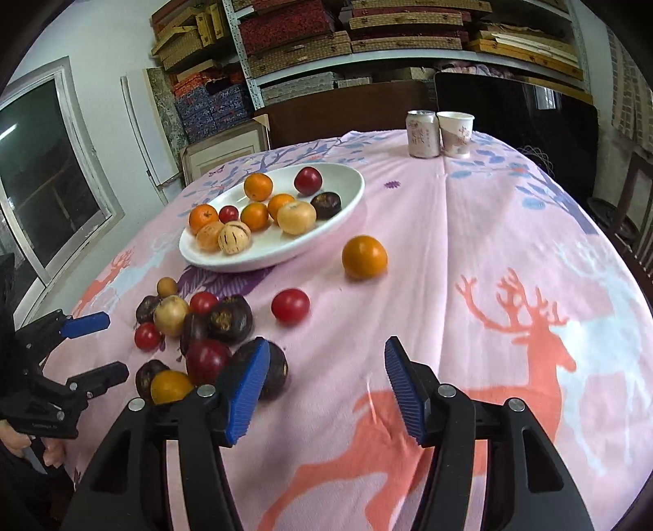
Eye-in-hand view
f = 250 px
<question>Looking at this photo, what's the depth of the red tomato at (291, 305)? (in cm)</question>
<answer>18.8 cm</answer>
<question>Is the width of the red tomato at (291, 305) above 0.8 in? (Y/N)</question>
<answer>Y</answer>
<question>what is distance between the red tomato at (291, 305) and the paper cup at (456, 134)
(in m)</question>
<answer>0.414 m</answer>
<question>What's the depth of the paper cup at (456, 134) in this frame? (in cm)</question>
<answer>35.4 cm</answer>
